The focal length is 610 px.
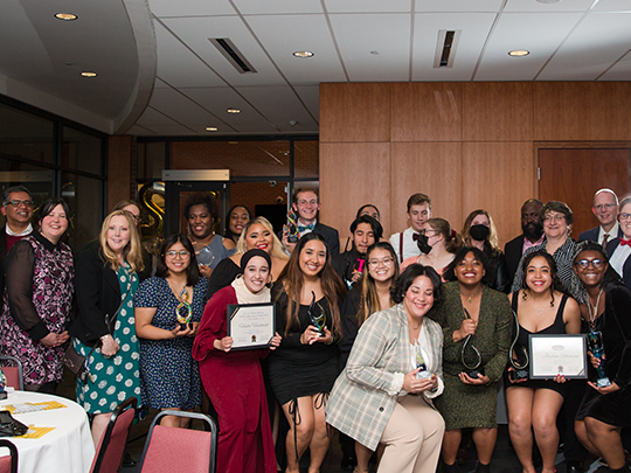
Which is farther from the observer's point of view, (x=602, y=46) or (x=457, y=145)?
(x=457, y=145)

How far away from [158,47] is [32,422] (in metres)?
4.62

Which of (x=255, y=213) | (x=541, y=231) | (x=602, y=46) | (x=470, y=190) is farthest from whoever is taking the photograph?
(x=255, y=213)

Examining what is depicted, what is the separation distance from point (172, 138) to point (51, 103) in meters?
2.81

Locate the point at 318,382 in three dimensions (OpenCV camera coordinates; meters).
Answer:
(0.02, 0.95, 3.97)

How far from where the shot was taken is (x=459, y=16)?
212 inches

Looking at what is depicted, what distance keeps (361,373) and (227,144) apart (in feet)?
29.1

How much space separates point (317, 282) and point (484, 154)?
4247 mm

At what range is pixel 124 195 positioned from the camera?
453 inches

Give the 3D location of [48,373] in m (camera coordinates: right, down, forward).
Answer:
(-1.73, 0.90, 4.20)

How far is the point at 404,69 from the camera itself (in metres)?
7.08

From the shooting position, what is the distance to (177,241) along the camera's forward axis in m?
4.17

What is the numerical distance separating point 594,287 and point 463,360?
97 centimetres

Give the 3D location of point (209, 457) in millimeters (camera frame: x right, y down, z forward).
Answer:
(-398, 843, 2378)

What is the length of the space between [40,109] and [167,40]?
11.9 feet

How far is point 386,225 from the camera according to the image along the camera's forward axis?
7.78 m

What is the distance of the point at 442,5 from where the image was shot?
513 cm

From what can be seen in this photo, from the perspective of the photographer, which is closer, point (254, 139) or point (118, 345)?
point (118, 345)

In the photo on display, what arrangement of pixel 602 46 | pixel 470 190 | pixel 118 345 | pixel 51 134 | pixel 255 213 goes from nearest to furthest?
pixel 118 345, pixel 602 46, pixel 470 190, pixel 51 134, pixel 255 213

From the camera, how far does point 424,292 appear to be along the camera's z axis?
3.54 meters

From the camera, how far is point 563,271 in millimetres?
4427

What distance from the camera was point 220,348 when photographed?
374cm
